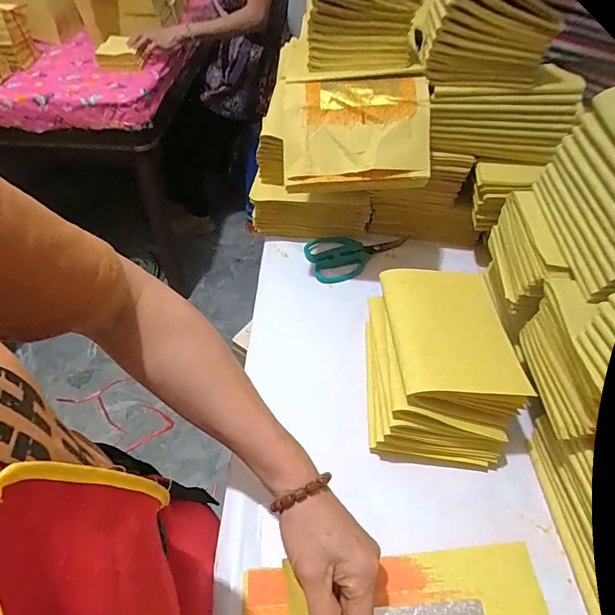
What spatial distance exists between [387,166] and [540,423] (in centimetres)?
30.5

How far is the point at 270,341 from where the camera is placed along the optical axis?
60.9 centimetres

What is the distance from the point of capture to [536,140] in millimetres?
507

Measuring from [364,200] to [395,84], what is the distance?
5.89 inches

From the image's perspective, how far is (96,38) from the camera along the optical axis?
143.4cm

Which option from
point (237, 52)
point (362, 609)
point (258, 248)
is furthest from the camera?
point (258, 248)

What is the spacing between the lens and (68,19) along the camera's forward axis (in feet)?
4.696

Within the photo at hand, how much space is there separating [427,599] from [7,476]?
1.060 feet

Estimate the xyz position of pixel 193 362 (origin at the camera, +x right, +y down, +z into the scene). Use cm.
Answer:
(-8.4, 4.0, 31.3)

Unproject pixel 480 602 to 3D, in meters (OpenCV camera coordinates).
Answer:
(0.134, 0.227, 0.328)

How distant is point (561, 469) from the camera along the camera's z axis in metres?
0.379

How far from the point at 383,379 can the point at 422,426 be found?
6.0cm

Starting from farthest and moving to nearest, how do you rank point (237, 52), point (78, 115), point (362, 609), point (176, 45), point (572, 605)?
point (237, 52) > point (176, 45) > point (78, 115) > point (572, 605) > point (362, 609)

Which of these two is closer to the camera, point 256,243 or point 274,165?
point 274,165

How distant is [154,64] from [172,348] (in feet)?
4.419

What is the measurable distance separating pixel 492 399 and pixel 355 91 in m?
0.359

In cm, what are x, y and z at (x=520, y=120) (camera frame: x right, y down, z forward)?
(25.1, -22.0, 50.1)

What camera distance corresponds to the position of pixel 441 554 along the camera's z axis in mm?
351

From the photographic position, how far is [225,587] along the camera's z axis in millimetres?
341

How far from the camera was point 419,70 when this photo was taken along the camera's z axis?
48.9cm

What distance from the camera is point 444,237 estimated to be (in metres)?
0.633

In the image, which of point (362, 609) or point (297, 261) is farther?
point (297, 261)

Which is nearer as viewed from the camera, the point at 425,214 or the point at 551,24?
the point at 551,24
